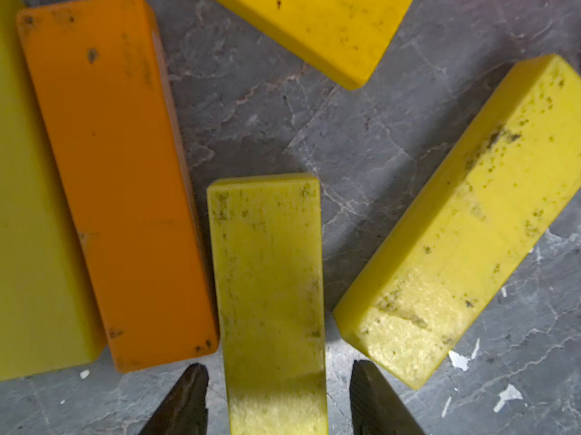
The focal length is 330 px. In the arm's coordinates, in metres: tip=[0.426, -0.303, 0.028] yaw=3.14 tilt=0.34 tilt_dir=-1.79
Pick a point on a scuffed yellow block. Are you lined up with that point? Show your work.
Scuffed yellow block: at (269, 306)
Spot straight below the gripper: (280, 386)
Gap right in the picture ≈ -0.003 m
Gap up in the picture ≈ 0.024 m
Picture right, in the arm's axes = (cos(yaw), sin(yaw)) = (cos(3.14), sin(3.14)) = (-1.000, 0.002)
Picture up, in the arm's axes = (-sin(yaw), cos(yaw)) = (-0.002, -1.000)
Move = gap right × picture right + gap up × picture up = -0.003 × (-1.000, 0.002) + 0.024 × (-0.002, -1.000) = (0.003, -0.024) m
New position = tip + move = (0.426, -0.303) + (0.003, -0.024) = (0.429, -0.327) m
Length of the move = √(0.003² + (-0.024)²) = 0.024 m
Lined up (within 0.02 m)? 0.024 ≥ 0.02, so no
